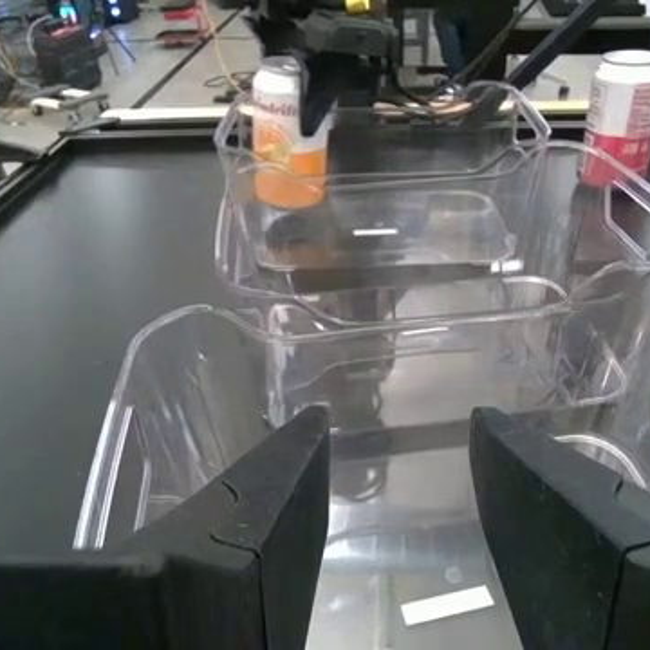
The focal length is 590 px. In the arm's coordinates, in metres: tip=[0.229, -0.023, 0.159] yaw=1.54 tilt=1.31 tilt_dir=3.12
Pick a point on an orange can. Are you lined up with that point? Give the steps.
Orange can: at (289, 179)
Going straight down, the gripper lands: below the image
Gap right in the image ~ -0.073 m
Gap up in the image ~ 0.419 m
Image right, in the arm's axes = (cos(yaw), sin(yaw)) = (cos(1.54), sin(1.54)) = (0.031, 1.000)
Image up, in the arm's axes = (-sin(yaw), cos(yaw)) = (-1.000, 0.031)
Move = gap right * image right + gap up * image up = -0.073 * (0.031, 1.000) + 0.419 * (-1.000, 0.031) = (-0.421, -0.060) m
New position = tip + move = (0.229, -0.023) + (-0.421, -0.060) = (-0.192, -0.083) m
Length of the move = sqrt((-0.421)**2 + (-0.060)**2) = 0.425 m
Lined up (within 0.02 m)? 0.425 >= 0.02, so no
